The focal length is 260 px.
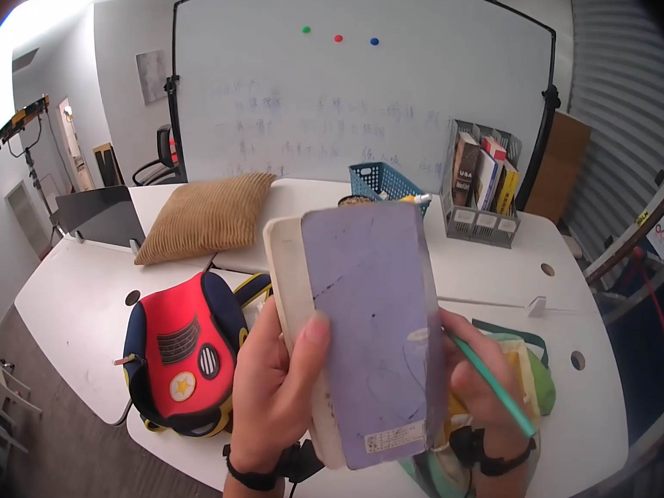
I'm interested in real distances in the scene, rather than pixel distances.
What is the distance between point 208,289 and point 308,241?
1.204 ft

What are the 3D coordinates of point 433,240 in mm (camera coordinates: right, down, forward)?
(299, -28, 736)

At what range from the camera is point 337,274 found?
169 millimetres

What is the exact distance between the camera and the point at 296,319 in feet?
0.536

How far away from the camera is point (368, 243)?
17.3 cm

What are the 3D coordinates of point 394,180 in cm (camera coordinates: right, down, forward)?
(20.2, -22.2, 82.3)

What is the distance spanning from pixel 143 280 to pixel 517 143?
121.6 cm

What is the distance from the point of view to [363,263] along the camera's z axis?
0.562ft

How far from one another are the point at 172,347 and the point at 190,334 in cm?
4.8

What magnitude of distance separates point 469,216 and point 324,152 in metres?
0.541

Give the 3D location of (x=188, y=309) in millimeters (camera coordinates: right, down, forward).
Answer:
(-302, 124, 484)

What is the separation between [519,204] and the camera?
0.805 meters

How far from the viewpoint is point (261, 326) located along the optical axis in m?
0.159

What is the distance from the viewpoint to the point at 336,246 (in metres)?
0.169

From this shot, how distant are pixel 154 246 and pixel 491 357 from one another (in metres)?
0.787

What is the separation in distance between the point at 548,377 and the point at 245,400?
51.0cm

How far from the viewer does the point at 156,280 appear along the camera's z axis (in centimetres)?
62.4

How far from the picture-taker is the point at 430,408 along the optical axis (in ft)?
0.572
